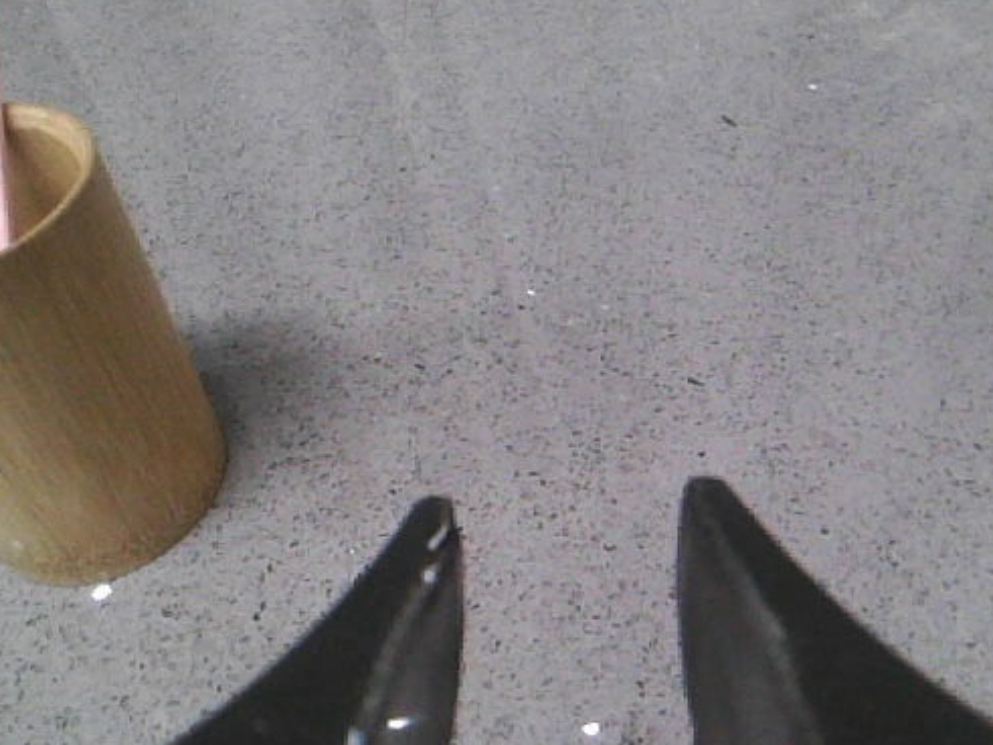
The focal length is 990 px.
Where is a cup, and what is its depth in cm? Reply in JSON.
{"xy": [71, 440], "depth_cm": 27.4}
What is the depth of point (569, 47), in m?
0.55
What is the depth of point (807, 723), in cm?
6.7
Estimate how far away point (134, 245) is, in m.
0.28
